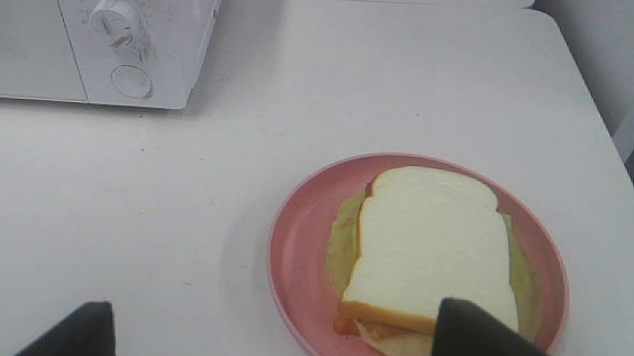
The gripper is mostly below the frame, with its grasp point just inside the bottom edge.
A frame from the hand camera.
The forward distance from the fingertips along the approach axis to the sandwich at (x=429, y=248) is 0.239 m.
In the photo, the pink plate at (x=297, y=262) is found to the right of the gripper.
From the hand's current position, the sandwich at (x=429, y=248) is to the right.
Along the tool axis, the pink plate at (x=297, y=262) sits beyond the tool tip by 0.279 m.
